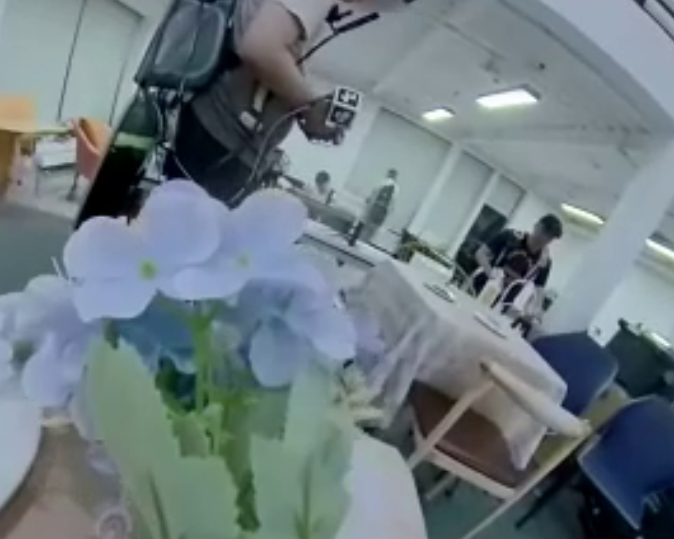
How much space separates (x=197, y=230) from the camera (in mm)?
94

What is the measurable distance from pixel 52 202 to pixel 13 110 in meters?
1.108

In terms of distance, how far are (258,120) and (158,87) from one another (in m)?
0.254

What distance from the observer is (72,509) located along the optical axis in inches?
4.44

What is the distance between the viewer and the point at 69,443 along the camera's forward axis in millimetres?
143

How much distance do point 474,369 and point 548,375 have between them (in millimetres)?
299

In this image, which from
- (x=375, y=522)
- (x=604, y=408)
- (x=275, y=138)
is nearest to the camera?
(x=375, y=522)

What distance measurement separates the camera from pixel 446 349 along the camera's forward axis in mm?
1191

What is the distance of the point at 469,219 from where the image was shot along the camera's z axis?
660.8cm

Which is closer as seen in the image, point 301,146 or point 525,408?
point 525,408

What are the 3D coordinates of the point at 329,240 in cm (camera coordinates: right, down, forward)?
(-4.7, -19.1, 262.5)

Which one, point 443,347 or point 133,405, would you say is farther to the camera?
point 443,347

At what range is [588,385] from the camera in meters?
1.469

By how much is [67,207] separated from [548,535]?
178.79 inches

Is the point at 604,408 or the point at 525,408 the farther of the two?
the point at 604,408

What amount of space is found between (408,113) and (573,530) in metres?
5.873

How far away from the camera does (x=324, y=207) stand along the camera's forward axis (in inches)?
195.56

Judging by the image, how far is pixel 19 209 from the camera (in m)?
2.616

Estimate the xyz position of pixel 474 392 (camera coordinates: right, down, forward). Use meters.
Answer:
(0.353, 0.286, 0.934)

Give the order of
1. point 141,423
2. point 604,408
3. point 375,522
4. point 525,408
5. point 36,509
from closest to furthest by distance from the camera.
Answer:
point 141,423 < point 36,509 < point 375,522 < point 525,408 < point 604,408

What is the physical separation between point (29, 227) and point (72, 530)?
122.57 inches

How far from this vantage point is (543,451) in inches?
87.85

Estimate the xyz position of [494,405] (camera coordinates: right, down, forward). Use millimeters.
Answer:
(580, 446, 1314)
